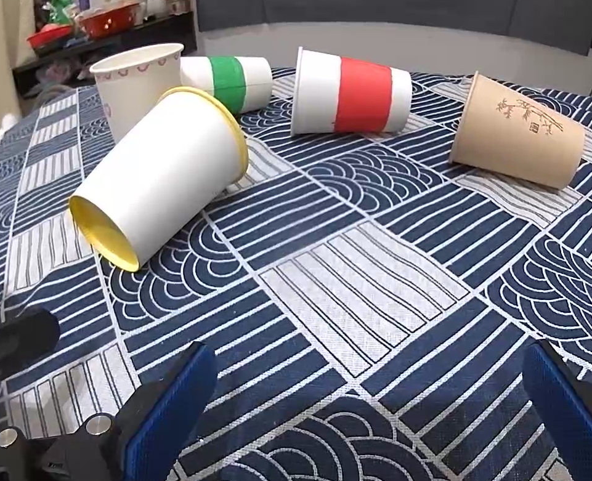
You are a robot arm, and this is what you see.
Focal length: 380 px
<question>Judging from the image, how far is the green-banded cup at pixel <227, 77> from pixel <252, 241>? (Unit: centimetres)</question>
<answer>Around 18.3 cm, point to point.</answer>
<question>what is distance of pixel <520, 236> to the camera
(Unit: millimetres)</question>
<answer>187 mm.</answer>
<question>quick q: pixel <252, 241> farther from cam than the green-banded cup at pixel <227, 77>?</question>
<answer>No.</answer>
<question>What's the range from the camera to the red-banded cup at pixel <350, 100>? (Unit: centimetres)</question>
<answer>The red-banded cup at pixel <350, 100> sits about 26.3 cm away.</answer>
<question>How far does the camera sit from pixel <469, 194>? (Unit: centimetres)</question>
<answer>22.2 cm.</answer>
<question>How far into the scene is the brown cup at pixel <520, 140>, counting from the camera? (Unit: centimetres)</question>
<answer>20.0 cm.</answer>
